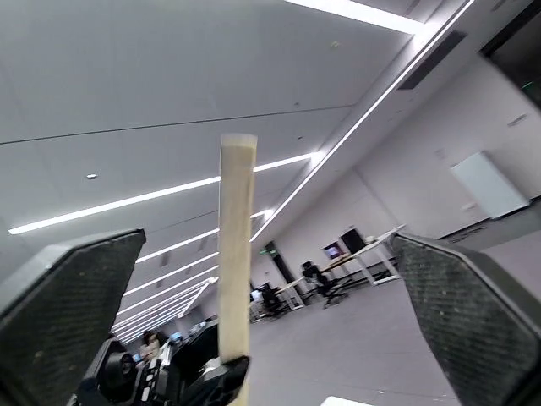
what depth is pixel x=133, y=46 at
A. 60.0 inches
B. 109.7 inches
A
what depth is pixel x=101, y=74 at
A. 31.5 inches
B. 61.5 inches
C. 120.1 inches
B
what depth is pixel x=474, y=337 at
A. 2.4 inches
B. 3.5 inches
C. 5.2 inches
A
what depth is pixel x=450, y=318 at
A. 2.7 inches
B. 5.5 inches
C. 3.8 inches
A
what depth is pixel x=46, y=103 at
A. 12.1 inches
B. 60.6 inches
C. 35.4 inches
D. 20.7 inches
B
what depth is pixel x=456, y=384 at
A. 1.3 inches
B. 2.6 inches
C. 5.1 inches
B
